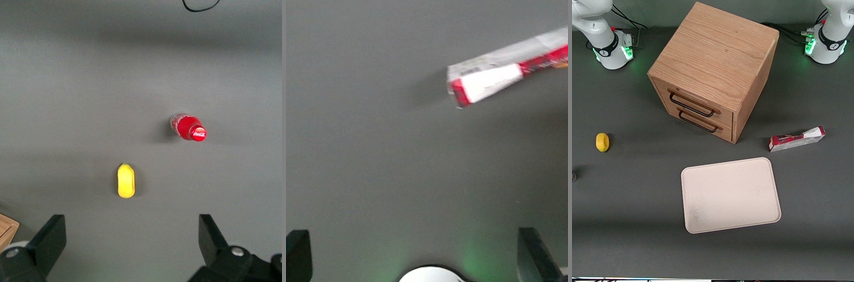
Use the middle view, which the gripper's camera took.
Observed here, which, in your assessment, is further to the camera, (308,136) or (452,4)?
(308,136)

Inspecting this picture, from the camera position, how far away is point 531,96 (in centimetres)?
56.4

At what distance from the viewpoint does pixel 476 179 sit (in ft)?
2.090

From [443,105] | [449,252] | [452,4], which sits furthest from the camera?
[449,252]

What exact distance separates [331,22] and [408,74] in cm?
13.9

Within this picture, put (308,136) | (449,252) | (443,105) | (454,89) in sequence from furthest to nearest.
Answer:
(449,252), (308,136), (443,105), (454,89)

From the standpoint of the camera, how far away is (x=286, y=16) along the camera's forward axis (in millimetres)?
530

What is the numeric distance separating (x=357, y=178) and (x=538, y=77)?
357mm

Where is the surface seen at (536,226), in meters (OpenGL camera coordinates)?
(0.207, -0.161, -0.675)

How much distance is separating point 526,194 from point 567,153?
0.347 ft

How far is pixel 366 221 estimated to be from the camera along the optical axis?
0.693 m

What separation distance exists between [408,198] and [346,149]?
0.475 ft

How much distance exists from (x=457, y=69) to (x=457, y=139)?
13.9 cm

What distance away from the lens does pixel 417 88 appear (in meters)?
0.569

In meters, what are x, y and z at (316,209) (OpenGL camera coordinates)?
(-0.208, -0.128, -0.686)

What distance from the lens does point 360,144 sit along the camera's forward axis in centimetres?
61.9

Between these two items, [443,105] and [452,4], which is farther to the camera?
[443,105]

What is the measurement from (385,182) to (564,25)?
0.399 meters

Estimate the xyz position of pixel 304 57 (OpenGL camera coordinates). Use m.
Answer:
(-0.192, 0.132, -0.557)

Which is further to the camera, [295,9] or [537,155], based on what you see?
[537,155]

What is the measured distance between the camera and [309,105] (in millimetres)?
593

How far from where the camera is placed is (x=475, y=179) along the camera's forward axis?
2.090 feet

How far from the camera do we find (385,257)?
2.391ft
